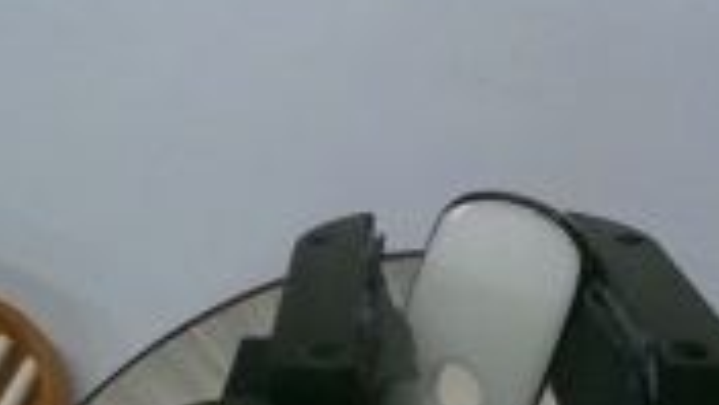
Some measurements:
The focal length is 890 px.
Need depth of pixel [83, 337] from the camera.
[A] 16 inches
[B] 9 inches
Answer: [B] 9 inches
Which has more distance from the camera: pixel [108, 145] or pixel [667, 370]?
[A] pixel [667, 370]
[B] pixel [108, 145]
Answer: [B] pixel [108, 145]
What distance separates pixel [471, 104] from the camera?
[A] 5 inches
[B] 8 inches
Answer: [B] 8 inches
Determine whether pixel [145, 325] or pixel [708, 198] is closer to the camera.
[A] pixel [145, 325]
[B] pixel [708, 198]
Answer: [B] pixel [708, 198]
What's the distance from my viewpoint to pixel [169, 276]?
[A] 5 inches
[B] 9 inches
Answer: [B] 9 inches
